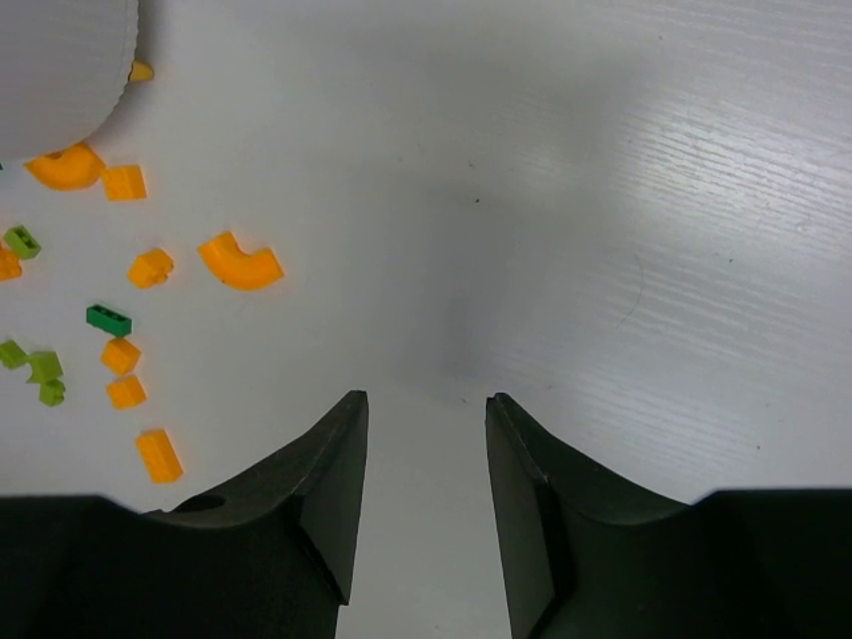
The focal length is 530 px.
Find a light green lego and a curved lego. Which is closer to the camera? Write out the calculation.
Light green lego: pixel (13, 356), depth ≈ 32.1 cm
Curved lego: pixel (244, 272), depth ≈ 25.3 cm
Compare the depths: 25.3 < 32.1
Closer to the camera: curved lego
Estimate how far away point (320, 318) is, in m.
0.26
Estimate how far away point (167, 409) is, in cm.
30.8
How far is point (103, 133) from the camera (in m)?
0.26
